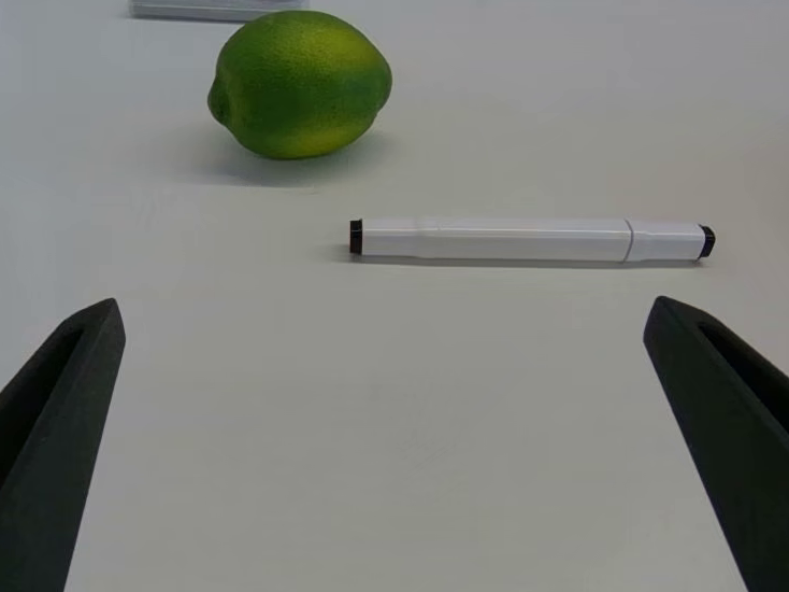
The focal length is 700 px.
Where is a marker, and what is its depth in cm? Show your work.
Pixel: (419, 238)
Edge pixels: (349, 239), (714, 241)
Size in pixels = sqrt((714 - 349)**2 + (241 - 239)**2) = 365 px
Real size ~ 15.1 cm
Depth = focal length * real size / size in pixels = 700 * 15.1 / 365 = 29.0 cm
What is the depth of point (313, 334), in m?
0.255
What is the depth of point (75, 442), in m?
0.095
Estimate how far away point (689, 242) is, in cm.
28.7
